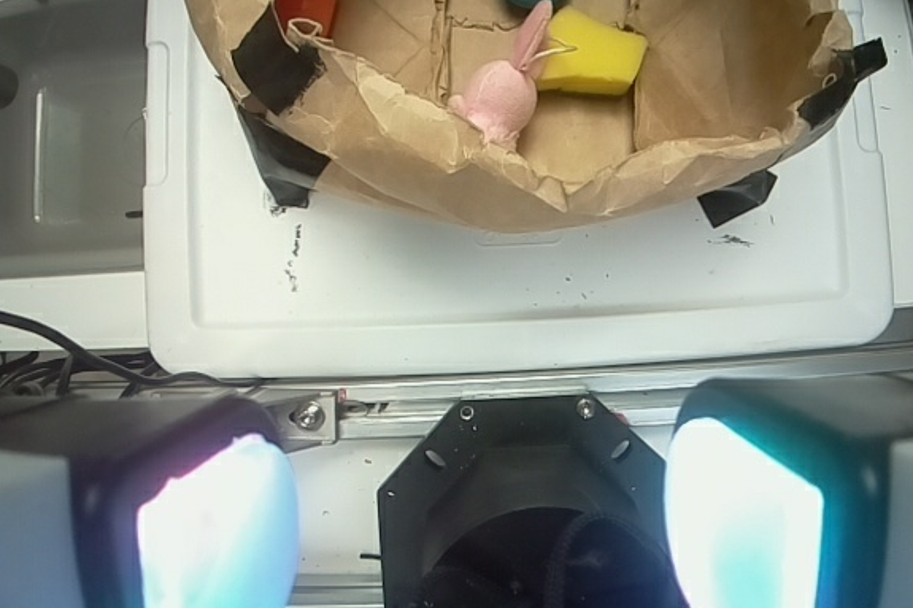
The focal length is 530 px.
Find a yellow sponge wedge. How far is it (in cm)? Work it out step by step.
Location: (605, 62)
Opposite edges: (586, 92), (600, 22)
Size in pixels = sqrt((600 - 586)**2 + (92 - 22)**2) = 71 px
Actual size ~ 3.6 cm
Distance from the camera = focal length * actual size / size in pixels = 530 * 3.6 / 71 = 26.9 cm
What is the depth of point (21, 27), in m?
0.34
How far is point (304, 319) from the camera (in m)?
0.29
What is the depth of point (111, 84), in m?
0.35
